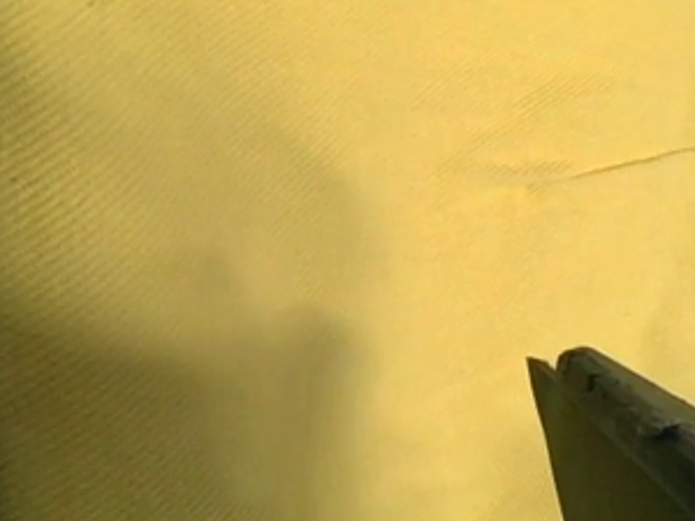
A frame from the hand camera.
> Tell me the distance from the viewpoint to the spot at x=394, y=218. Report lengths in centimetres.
~19.2 cm
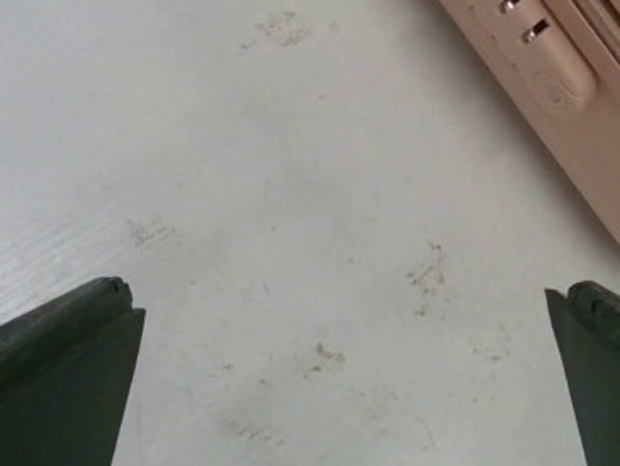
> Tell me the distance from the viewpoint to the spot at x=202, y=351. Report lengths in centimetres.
~32.2 cm
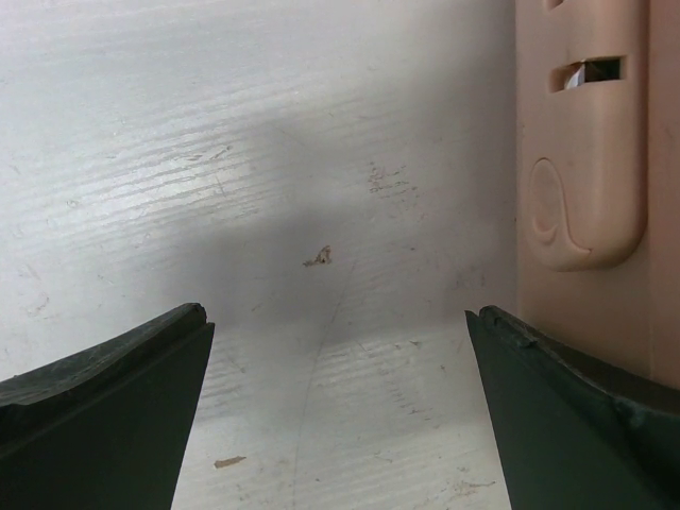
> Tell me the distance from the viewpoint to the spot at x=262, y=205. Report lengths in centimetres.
~17.1 cm
